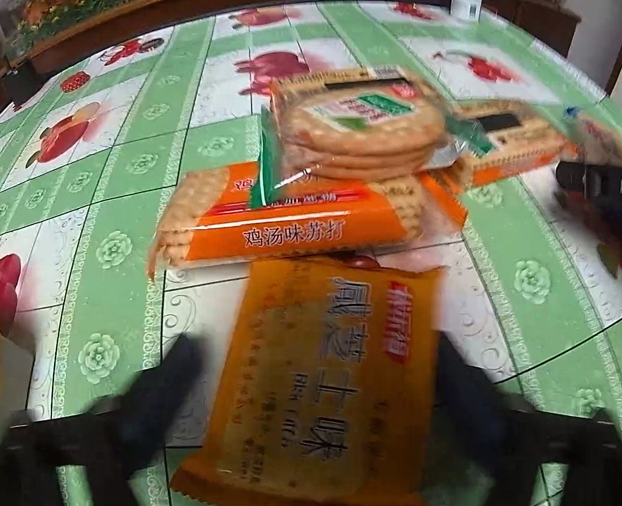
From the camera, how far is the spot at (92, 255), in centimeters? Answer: 14.8 cm
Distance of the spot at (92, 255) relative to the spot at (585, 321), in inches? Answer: 9.9 in
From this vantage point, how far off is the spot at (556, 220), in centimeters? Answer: 14.9 cm
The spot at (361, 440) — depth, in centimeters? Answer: 8.3 cm
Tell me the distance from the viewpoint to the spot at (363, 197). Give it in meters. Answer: 0.116 m
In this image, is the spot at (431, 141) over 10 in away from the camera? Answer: No
